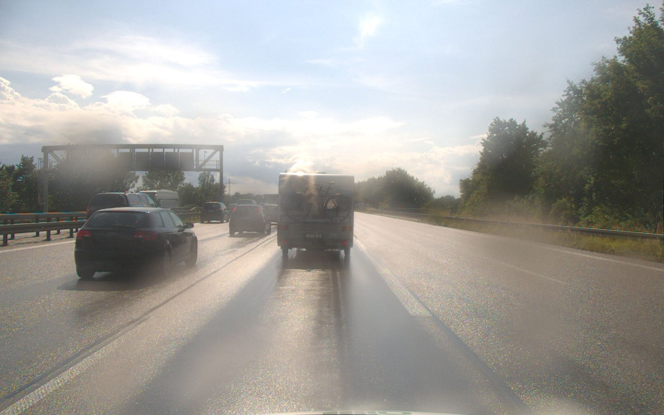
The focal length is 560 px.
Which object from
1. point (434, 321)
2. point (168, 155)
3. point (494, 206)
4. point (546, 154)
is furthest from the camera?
point (168, 155)

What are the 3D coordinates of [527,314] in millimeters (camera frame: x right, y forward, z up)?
(2778, 8165, -1534)

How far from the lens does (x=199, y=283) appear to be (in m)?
10.6

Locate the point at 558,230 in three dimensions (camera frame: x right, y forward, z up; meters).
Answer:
(10.27, 25.94, -1.18)

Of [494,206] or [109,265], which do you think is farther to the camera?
[494,206]

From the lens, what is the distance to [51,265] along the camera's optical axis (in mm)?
13543

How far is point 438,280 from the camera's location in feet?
38.4

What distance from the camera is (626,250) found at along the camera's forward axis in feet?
61.7

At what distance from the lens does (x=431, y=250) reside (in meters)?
19.5

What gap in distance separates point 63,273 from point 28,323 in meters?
5.05

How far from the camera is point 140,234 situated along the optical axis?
10.4 metres

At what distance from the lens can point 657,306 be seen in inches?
346

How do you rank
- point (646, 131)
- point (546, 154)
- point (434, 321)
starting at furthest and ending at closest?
point (546, 154) → point (646, 131) → point (434, 321)

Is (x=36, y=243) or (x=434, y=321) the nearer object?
(x=434, y=321)

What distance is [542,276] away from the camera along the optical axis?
12.2 meters

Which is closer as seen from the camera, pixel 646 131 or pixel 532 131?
pixel 646 131

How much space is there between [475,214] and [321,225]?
33.4 m

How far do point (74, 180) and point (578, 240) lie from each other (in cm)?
7394

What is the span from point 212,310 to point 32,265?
300 inches

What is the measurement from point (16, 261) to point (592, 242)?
63.4ft

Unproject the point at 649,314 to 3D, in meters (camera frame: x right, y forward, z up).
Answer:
(4.56, 8.14, -1.54)

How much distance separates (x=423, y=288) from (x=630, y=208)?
25061mm

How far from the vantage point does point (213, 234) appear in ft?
91.0
